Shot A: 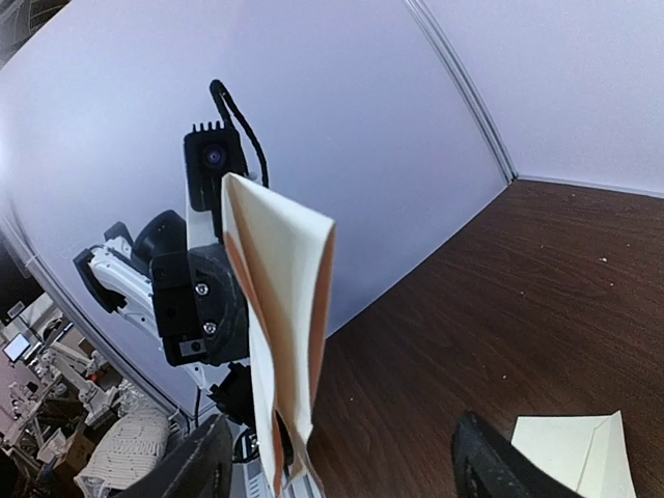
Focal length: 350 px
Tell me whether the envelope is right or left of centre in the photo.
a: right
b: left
a: right
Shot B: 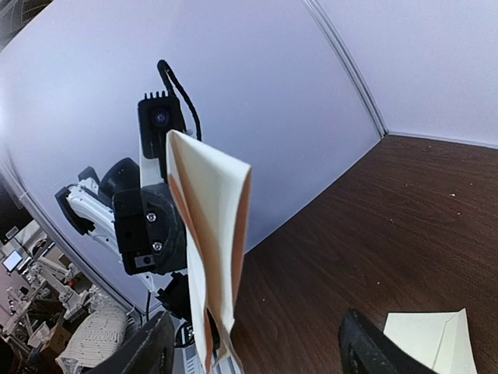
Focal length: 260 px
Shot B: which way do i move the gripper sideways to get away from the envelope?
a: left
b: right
a: left
